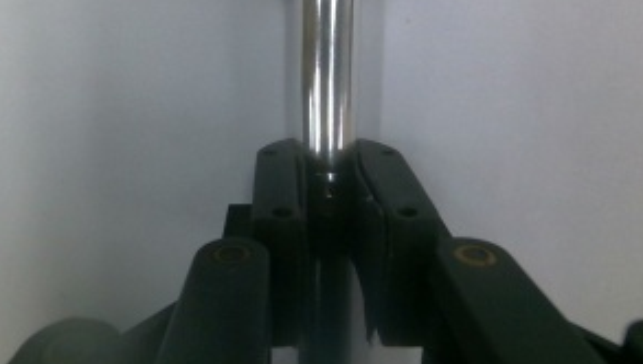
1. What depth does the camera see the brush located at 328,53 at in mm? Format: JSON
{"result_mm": 83}
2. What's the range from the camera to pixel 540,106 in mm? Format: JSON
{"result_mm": 109}
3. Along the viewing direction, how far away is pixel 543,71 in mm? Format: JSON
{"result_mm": 108}
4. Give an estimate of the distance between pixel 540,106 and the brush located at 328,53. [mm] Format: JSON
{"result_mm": 55}
